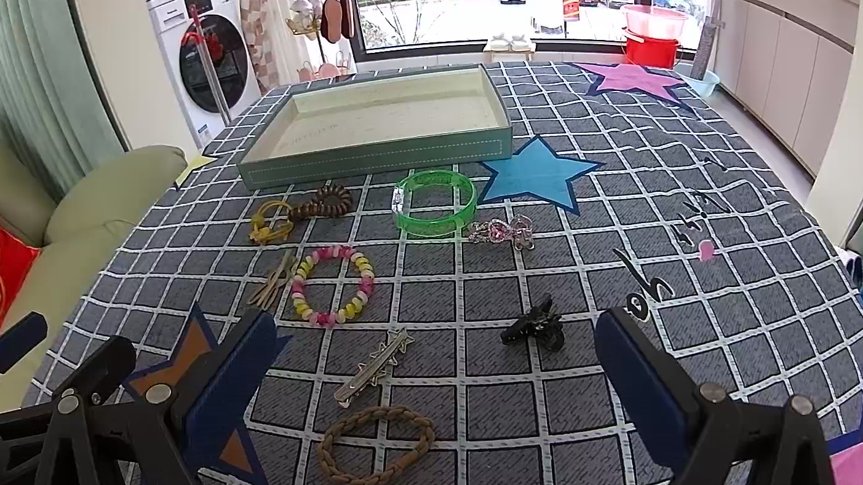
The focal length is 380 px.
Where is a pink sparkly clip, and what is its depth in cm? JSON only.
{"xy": [502, 235], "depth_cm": 28.0}
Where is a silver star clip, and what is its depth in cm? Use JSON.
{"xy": [375, 366], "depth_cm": 20.2}
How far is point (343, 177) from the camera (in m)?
0.377
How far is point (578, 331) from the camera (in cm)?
21.1
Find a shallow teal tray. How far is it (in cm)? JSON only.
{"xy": [375, 158], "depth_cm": 36.3}
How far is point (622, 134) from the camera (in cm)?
38.1
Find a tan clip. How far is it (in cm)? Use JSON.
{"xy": [275, 279], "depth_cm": 26.9}
